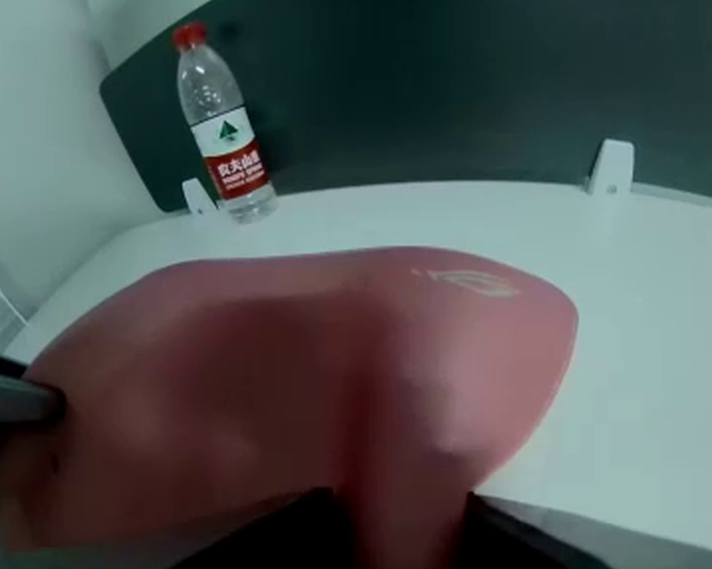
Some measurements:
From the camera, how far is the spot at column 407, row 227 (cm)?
About 26.7cm.

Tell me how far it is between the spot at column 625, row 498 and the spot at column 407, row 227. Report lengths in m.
Estimated: 0.245m.

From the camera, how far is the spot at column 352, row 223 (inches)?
Maybe 11.7in.

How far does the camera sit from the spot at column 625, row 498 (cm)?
6.9cm, roughly.

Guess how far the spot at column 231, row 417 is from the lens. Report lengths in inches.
The spot at column 231, row 417 sits about 5.6in away.

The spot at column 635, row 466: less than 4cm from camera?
Nope.

